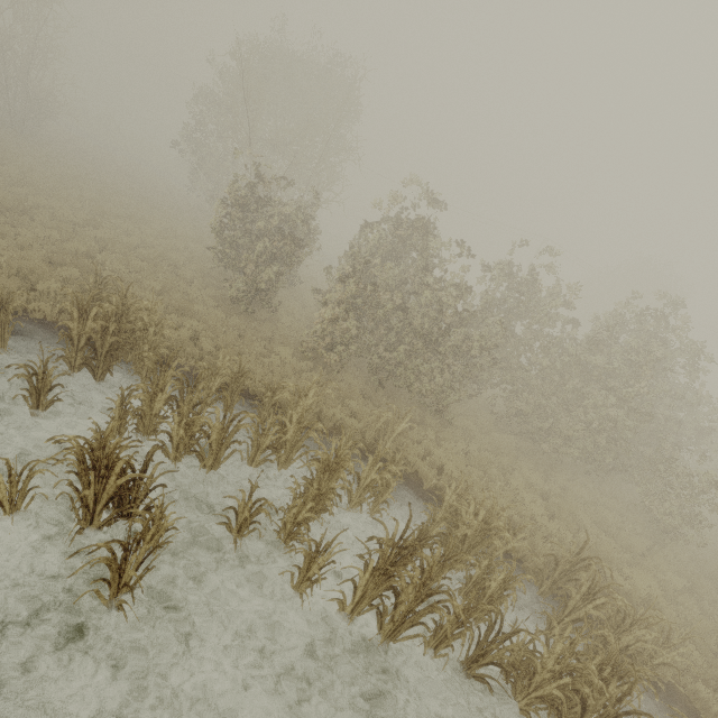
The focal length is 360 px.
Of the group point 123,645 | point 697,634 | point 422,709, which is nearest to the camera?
point 123,645

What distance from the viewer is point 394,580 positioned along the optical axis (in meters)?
5.05

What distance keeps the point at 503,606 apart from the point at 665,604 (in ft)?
15.3

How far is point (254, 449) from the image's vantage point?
7082mm

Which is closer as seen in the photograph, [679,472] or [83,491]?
[83,491]

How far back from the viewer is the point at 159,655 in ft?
14.5

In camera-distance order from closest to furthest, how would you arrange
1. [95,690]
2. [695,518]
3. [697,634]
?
[95,690], [697,634], [695,518]

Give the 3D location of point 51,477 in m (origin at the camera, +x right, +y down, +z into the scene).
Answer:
(-4.85, 1.86, 5.65)

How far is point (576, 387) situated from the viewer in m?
14.1

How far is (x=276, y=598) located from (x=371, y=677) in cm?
175

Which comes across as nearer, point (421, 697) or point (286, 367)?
point (421, 697)

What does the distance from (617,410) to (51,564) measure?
14991mm

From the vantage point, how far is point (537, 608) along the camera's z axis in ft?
24.2

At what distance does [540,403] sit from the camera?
14234mm

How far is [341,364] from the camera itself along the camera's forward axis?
1215 cm

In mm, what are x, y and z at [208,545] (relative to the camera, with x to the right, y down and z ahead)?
(-2428, 3006, 5777)

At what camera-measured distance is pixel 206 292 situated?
44.3 feet

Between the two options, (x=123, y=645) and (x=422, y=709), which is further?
(x=422, y=709)

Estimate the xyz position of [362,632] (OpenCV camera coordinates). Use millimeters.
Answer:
(62, 4292, 5641)

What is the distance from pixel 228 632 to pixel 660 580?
38.0 ft

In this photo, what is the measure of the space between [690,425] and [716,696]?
1154 cm

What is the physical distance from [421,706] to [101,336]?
325 inches

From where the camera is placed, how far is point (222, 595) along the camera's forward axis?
5270 millimetres
